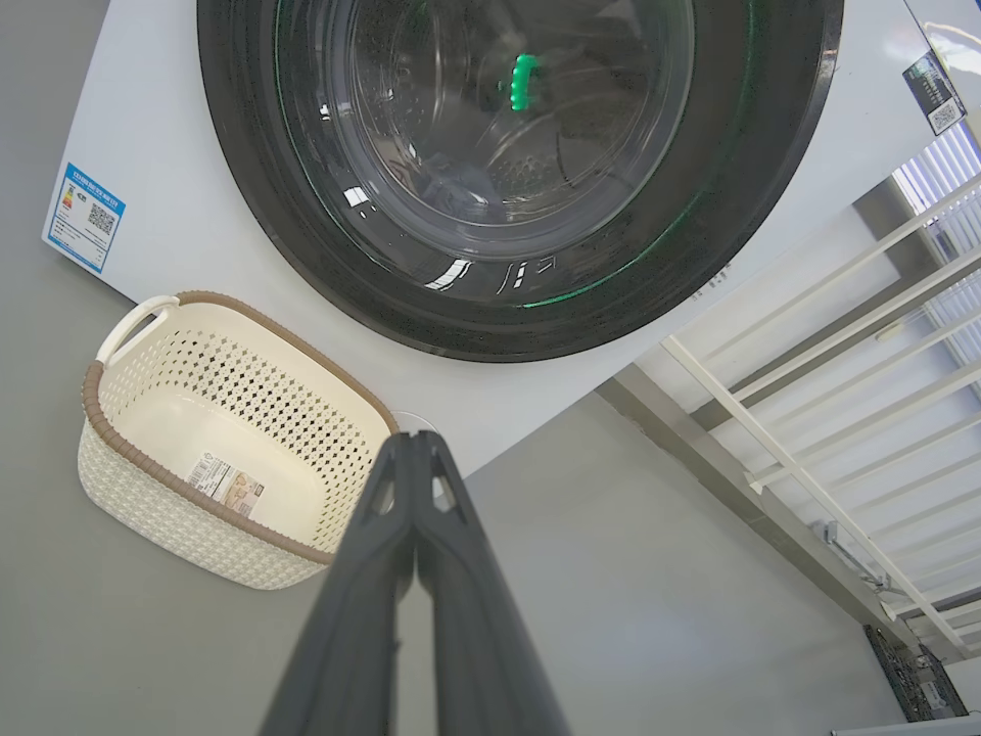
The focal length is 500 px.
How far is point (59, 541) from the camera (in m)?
0.395
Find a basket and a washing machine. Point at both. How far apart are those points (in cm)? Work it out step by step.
Basket: pixel (236, 432), depth ≈ 56.6 cm
Washing machine: pixel (481, 182), depth ≈ 46.2 cm
Difference across the image ≈ 36.7 cm
Depth difference = 56.6 - 46.2 = 10.4 cm
Straight-line distance = √(difference across the image² + depth difference²) = √(36.7² + 10.4²) = 38.1 cm
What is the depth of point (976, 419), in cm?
139.3
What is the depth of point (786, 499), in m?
1.692
